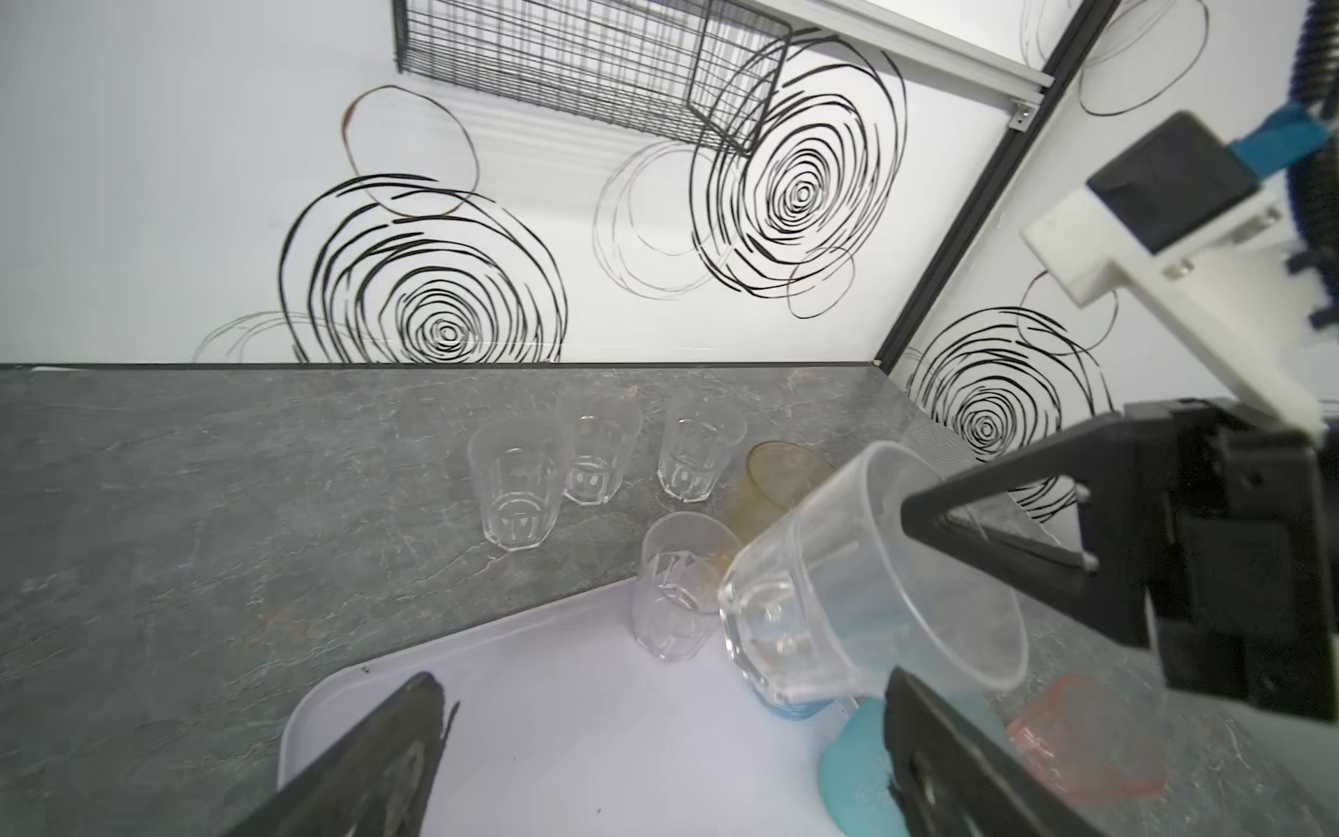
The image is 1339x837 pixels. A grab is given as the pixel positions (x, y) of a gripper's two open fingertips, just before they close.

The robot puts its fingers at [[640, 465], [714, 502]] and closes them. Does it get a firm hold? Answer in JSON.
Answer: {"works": false, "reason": "slips"}

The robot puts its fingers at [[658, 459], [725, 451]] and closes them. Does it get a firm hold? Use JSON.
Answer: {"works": false, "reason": "too_narrow"}

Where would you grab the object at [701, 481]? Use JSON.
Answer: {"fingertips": [[663, 432], [729, 470]]}

